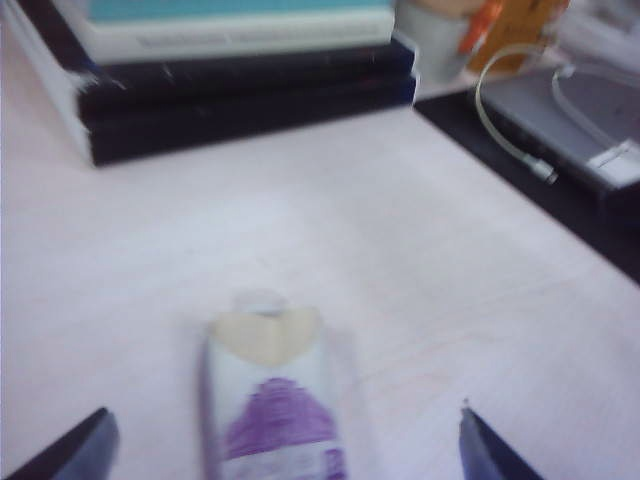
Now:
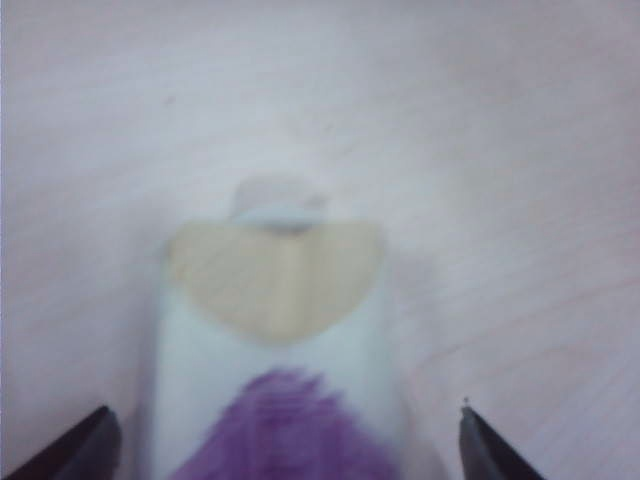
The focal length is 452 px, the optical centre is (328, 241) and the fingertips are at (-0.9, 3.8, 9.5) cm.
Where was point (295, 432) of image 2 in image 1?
[285, 404]
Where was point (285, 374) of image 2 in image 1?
[278, 378]
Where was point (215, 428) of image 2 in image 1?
[245, 404]
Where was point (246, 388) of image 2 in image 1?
[259, 386]
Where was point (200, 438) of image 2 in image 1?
[238, 409]
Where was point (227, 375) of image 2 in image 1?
[249, 381]
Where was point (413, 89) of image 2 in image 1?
[332, 239]
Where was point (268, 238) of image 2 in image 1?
[261, 318]
